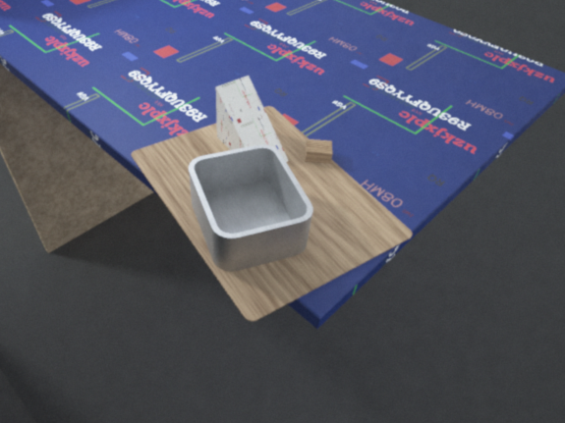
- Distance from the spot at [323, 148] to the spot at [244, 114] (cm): 13.7
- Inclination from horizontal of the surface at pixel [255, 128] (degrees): 40
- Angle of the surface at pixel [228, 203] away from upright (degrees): 90
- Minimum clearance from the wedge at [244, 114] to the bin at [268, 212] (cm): 0.9
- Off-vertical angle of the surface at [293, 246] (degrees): 0
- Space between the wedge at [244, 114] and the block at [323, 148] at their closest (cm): 2.6
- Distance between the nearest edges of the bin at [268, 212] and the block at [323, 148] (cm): 7.4
